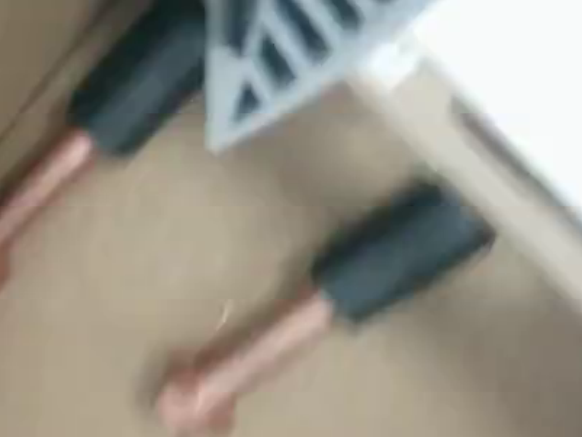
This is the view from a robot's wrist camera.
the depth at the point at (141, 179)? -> About 21.2 cm.
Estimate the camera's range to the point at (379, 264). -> The depth is 18.8 cm.
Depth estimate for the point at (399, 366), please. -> 20.5 cm or so.
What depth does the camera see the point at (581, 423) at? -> Maybe 19.8 cm.
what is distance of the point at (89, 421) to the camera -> 20.5 cm or so.
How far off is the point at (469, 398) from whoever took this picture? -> Close to 20.3 cm.
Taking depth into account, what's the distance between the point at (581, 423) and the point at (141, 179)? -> They're about 15.7 cm apart.
